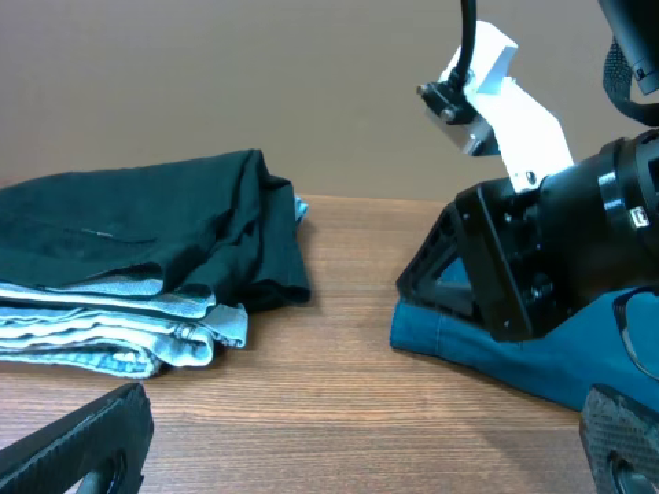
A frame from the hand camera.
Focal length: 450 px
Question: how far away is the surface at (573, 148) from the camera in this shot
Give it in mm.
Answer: Approximately 575mm.

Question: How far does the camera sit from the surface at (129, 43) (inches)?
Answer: Approximately 20.9in.

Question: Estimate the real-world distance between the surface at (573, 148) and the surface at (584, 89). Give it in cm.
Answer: Approximately 7.8cm.

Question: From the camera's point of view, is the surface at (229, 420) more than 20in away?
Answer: No.

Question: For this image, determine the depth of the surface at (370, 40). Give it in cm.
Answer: Approximately 51.6cm.

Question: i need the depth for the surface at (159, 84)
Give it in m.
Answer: Approximately 0.555m.

